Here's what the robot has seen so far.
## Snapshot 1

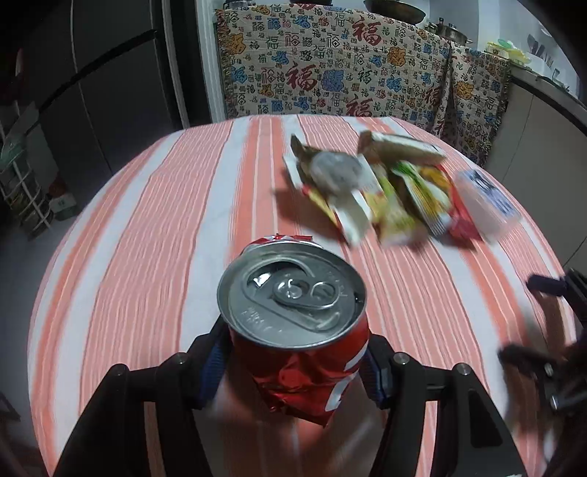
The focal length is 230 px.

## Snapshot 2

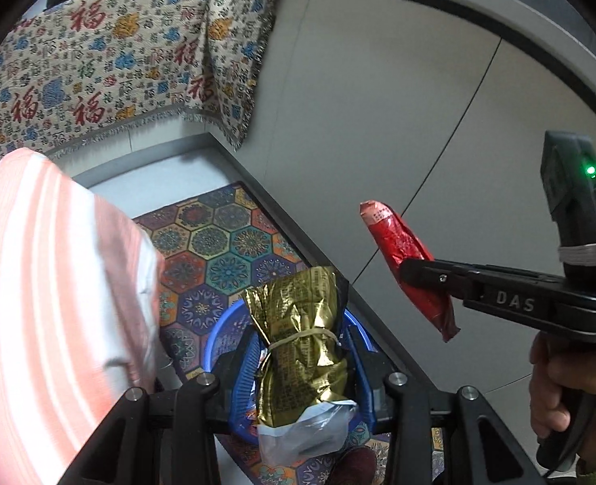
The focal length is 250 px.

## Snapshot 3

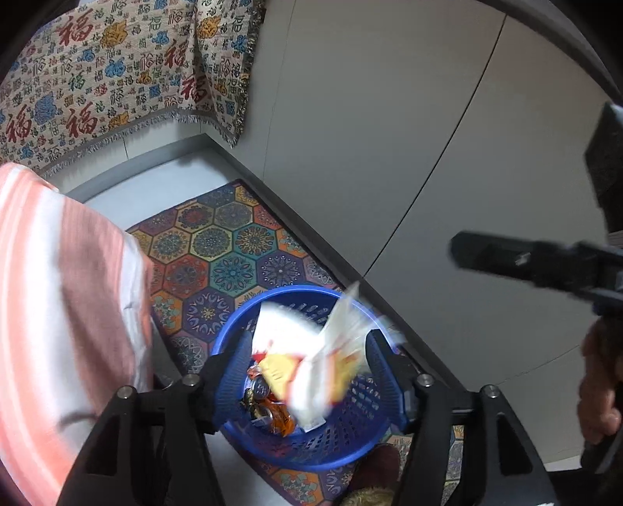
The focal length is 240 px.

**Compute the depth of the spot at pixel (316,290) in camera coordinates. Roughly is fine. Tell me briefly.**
Its depth is about 355 millimetres.

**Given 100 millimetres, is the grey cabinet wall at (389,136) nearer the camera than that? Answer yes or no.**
no

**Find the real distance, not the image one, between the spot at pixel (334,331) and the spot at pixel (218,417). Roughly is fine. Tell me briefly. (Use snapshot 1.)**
Roughly 86 millimetres in a straight line.

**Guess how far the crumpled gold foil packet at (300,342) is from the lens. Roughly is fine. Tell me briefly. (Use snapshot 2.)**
It's about 100 millimetres away.

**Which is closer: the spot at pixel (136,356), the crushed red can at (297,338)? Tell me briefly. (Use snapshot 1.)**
The crushed red can at (297,338) is closest.

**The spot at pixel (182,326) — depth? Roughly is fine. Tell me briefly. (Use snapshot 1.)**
That's 117 millimetres.

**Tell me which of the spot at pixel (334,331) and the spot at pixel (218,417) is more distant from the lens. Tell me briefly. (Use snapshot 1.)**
The spot at pixel (218,417) is more distant.

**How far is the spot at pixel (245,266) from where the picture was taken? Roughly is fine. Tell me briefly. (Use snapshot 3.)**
I'd say 627 millimetres.

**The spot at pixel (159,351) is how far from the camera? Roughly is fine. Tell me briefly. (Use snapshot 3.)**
450 millimetres from the camera.

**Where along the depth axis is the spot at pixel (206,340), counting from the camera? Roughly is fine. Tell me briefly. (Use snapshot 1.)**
The depth is 89 millimetres.

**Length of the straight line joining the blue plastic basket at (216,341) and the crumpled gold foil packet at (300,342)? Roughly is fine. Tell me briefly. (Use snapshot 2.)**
294 millimetres

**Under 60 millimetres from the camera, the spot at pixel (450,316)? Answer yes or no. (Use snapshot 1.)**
no

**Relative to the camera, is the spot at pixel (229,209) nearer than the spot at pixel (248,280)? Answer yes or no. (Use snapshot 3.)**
no

